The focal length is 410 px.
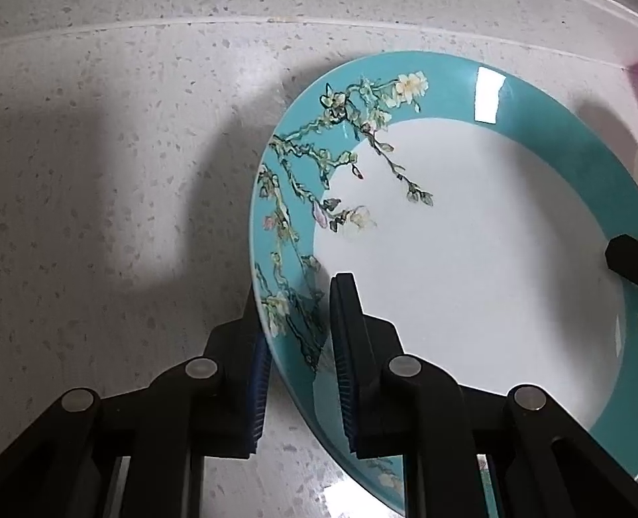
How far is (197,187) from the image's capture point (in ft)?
0.615

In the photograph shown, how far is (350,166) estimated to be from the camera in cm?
16.9

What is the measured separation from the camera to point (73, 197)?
0.546ft

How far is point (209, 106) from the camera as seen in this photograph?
0.652 feet

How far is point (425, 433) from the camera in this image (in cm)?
6.5

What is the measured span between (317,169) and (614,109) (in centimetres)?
38.4

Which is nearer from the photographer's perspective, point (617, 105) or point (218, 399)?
point (218, 399)

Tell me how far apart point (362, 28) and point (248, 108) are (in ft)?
0.361

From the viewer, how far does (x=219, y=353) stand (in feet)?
0.292

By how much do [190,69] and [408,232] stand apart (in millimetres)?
147

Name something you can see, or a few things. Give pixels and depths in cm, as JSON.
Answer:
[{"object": "teal-rimmed plate", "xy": [475, 264], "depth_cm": 17.5}, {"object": "counter", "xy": [18, 191], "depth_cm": 15.7}]

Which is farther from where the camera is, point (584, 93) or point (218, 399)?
point (584, 93)

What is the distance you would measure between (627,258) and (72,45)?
0.333m

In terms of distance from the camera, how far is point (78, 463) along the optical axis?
0.177 feet

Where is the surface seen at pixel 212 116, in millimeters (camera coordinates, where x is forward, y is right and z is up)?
(198, -56, 73)

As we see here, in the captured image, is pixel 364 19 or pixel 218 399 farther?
pixel 364 19

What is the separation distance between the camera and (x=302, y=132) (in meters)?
0.154

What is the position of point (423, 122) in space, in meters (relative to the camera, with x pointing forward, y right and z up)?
(0.189, 0.053, 0.067)
